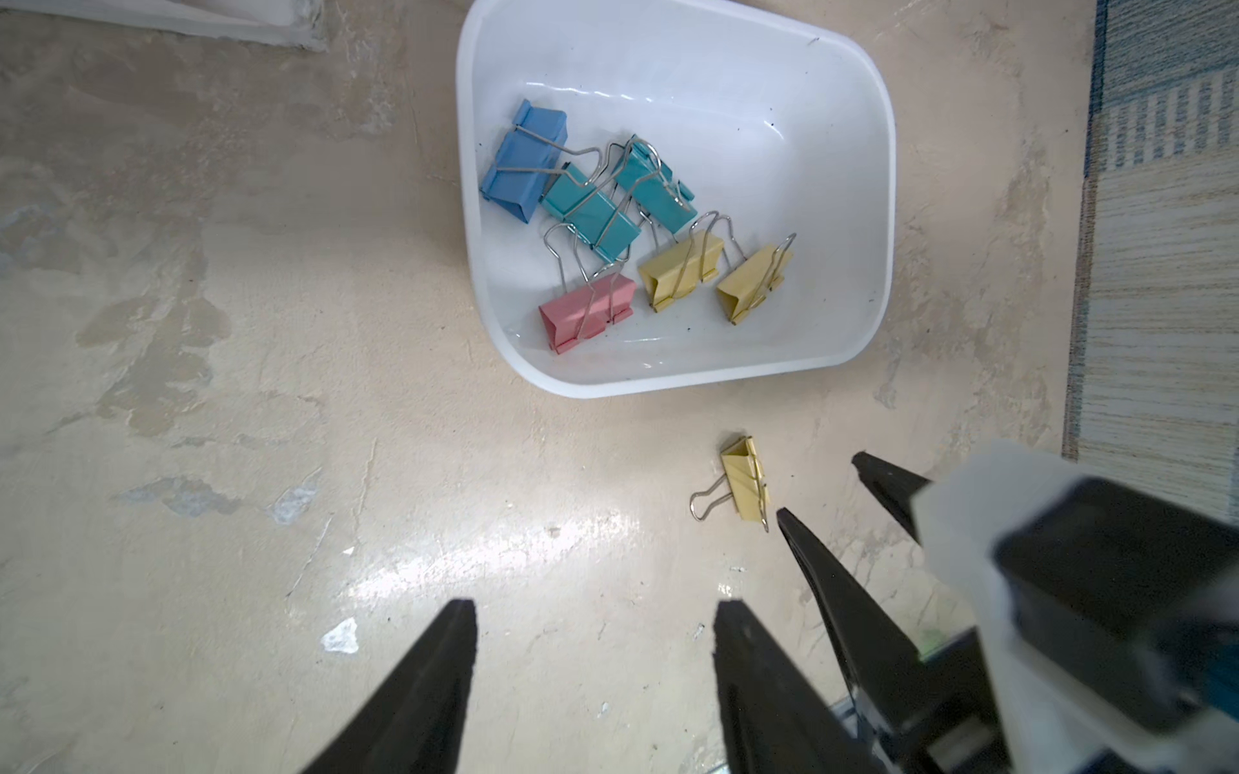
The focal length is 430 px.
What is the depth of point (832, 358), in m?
0.24
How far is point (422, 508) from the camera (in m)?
0.22
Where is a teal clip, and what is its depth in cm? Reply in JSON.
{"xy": [578, 205], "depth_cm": 22.5}
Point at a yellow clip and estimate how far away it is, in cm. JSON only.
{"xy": [750, 283], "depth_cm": 27.7}
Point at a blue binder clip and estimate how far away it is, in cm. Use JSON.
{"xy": [660, 191], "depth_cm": 24.5}
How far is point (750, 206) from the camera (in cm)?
28.3
